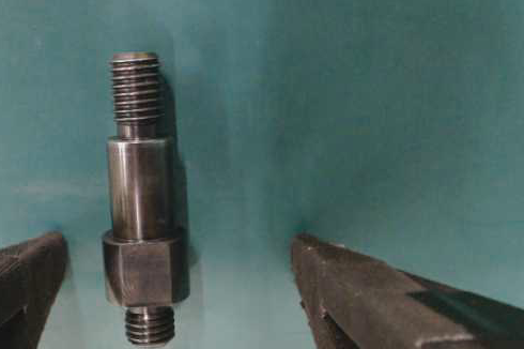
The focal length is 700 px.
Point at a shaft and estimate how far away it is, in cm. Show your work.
Location: (141, 200)
Endpoints: (145, 52), (145, 346)
Size in the image = 346 - 52 = 294 px
Actual size ≈ 6.5 cm
Depth = focal length · actual size / size in the image = 700 · 6.5 / 294 = 15.5 cm
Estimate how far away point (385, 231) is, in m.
0.167
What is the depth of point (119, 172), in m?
0.148
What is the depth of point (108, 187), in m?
0.159
